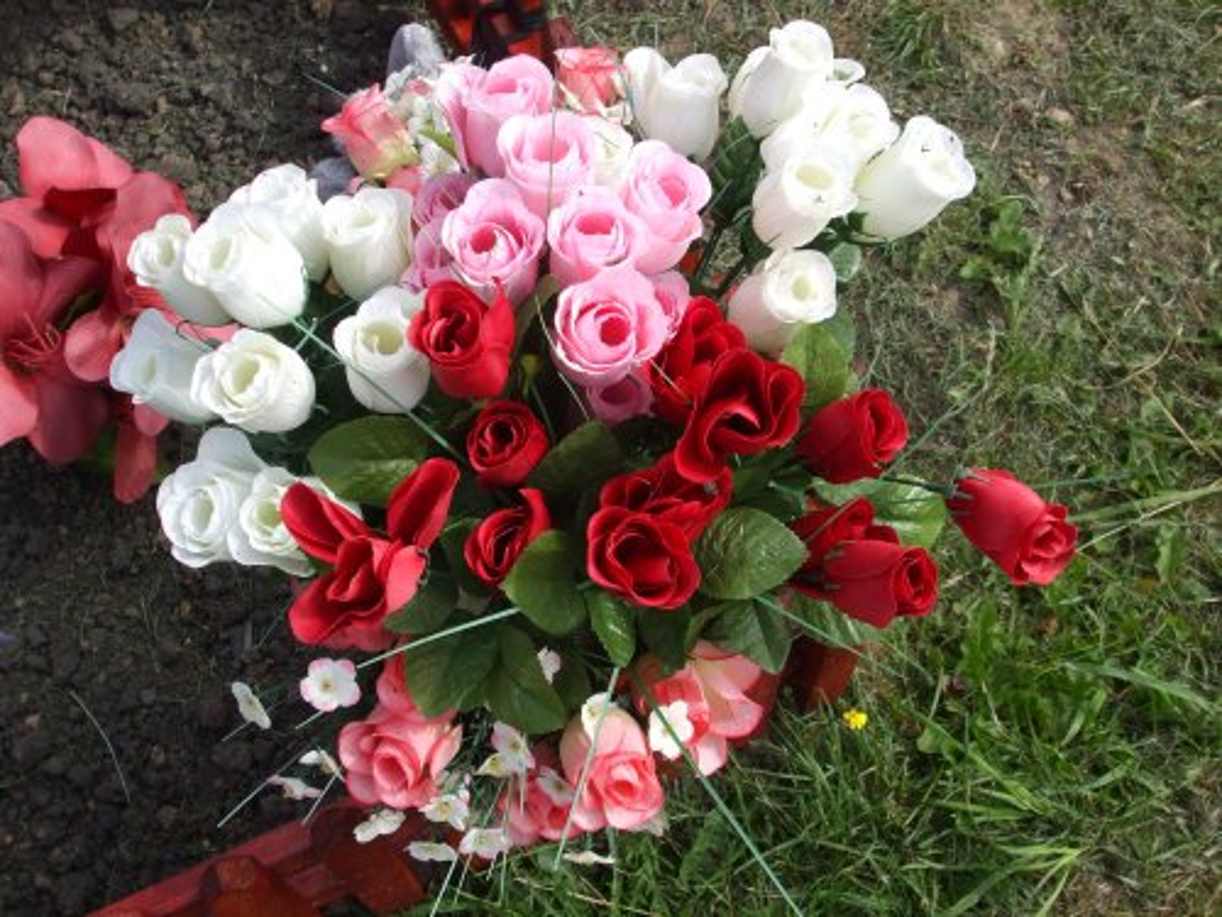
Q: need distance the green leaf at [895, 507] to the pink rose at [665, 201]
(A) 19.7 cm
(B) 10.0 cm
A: A
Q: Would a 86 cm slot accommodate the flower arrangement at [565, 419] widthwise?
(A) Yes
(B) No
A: A
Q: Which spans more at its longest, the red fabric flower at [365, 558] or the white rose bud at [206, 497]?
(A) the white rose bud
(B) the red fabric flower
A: B
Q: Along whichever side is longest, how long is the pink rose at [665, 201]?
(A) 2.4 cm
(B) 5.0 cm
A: B
